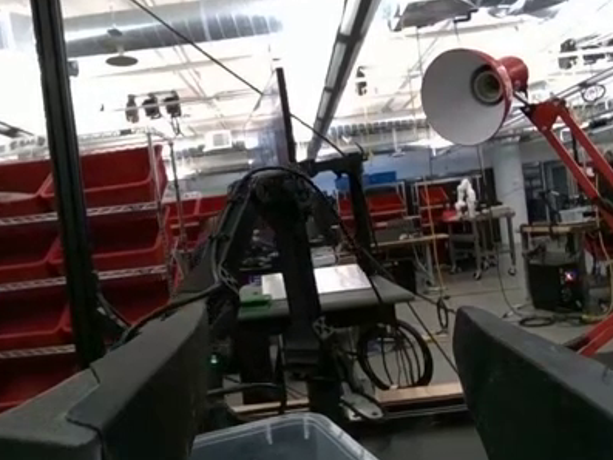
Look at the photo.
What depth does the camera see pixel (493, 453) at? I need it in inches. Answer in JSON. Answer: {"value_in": 3.6}
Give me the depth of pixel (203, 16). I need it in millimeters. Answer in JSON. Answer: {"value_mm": 3406}
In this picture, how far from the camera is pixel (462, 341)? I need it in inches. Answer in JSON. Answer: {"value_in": 4.1}
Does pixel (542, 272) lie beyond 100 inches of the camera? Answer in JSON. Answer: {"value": true}
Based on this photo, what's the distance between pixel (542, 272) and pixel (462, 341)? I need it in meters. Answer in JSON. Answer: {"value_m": 5.688}
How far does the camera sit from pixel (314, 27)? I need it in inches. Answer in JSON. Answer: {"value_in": 140.5}
